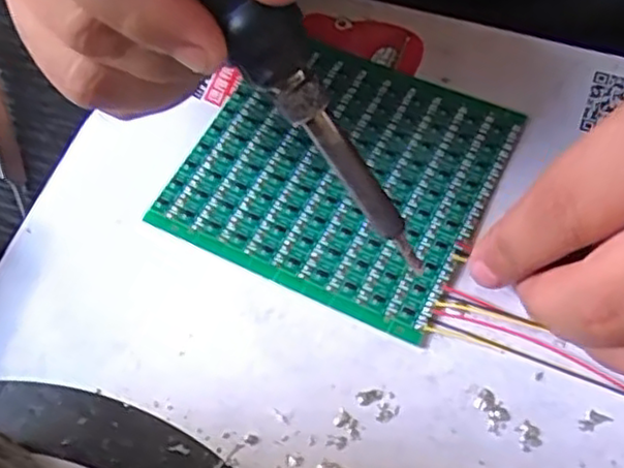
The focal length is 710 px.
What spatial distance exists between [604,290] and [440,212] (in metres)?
0.077

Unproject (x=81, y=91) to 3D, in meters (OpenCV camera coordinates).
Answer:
(-0.058, -0.036, 0.183)

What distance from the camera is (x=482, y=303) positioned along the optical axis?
21.7 cm

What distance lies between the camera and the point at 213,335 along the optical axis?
221mm

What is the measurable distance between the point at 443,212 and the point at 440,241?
0.011m

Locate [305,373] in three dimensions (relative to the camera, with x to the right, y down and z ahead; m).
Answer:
(-0.002, 0.042, 0.212)

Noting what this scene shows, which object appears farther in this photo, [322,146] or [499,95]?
[499,95]

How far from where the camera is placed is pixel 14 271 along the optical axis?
236 mm

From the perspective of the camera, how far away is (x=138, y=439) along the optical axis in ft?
0.685

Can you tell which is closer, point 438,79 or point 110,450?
point 110,450

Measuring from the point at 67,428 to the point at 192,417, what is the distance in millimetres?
37

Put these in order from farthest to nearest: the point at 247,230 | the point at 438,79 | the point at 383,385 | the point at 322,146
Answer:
the point at 438,79, the point at 247,230, the point at 383,385, the point at 322,146

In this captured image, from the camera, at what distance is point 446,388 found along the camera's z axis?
0.205 m

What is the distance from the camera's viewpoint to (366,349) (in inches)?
8.39

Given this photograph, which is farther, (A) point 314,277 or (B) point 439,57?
(B) point 439,57

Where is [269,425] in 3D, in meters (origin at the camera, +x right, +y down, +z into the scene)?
(-0.012, 0.056, 0.206)

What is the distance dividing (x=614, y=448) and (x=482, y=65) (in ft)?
0.467

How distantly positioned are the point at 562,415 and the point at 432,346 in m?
0.042

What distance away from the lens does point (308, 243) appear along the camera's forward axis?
9.10 inches

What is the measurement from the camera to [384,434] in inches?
7.89

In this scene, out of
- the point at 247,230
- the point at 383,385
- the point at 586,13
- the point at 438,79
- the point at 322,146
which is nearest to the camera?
the point at 322,146

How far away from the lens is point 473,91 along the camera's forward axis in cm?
25.6
